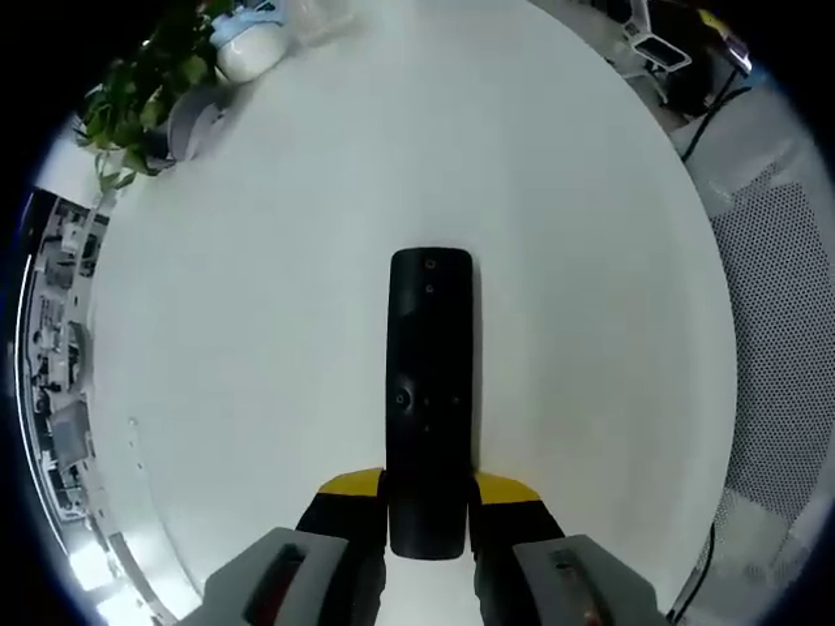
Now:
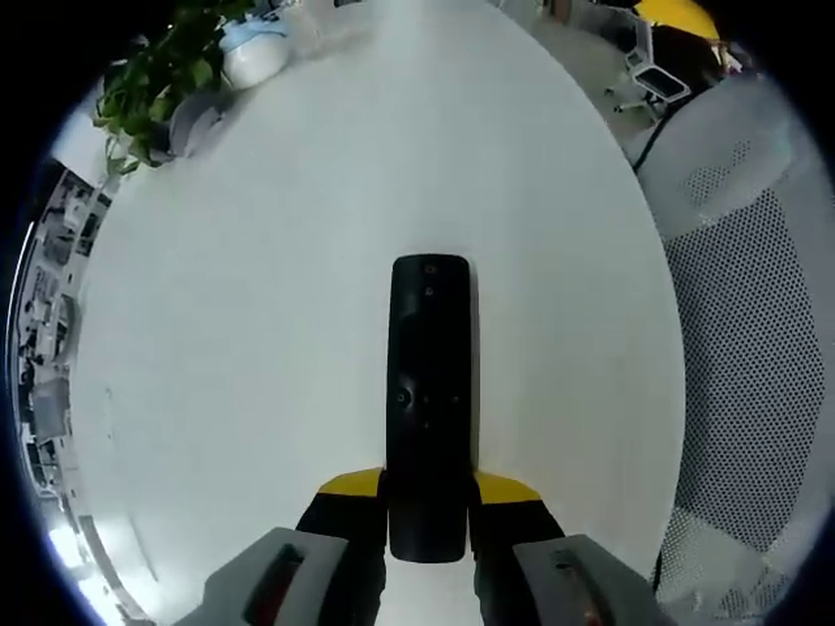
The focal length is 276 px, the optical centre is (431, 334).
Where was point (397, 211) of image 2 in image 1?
[479, 207]
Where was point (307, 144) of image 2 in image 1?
[343, 130]
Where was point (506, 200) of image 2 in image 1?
[587, 196]
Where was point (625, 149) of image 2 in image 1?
[672, 139]
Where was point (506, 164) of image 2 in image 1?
[578, 156]
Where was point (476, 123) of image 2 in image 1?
[535, 108]
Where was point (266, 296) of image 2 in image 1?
[332, 311]
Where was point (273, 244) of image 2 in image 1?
[328, 248]
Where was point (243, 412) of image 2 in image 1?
[319, 445]
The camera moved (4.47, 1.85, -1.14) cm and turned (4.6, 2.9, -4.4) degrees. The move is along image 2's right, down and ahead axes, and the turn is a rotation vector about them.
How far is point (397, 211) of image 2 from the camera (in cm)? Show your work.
Match in image 1: (479, 207)
Lens distortion: too large to triangulate
Estimated depth ≈ 15.5 cm
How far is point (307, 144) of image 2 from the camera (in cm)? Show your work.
Match in image 1: (343, 130)
Lens distortion: too large to triangulate
Estimated depth ≈ 17.9 cm
